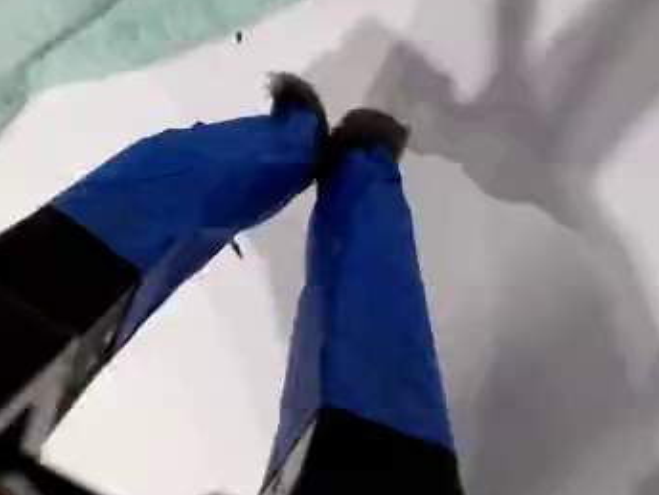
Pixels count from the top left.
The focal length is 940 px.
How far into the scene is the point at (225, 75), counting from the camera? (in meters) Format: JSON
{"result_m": 0.186}
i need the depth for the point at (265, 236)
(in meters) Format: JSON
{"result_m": 0.191}
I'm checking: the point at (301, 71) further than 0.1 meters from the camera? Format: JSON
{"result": true}
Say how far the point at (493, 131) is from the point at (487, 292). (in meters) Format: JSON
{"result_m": 0.029}
